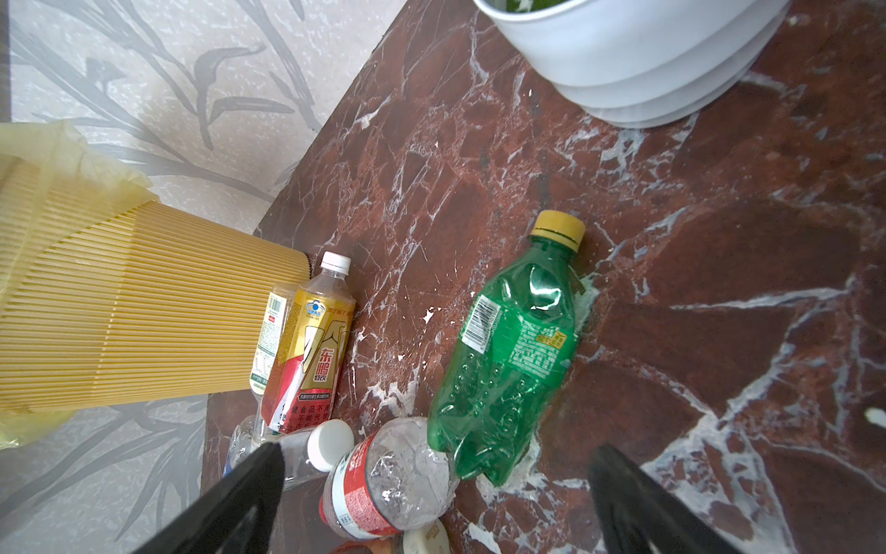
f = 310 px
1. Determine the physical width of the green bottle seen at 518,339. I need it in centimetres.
about 6.4 cm
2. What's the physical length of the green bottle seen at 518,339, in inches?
about 6.2 in
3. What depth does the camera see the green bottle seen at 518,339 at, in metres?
about 0.193 m
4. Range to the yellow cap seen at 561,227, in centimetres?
about 18.7 cm
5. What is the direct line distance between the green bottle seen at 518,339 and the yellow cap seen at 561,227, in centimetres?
about 6.9 cm
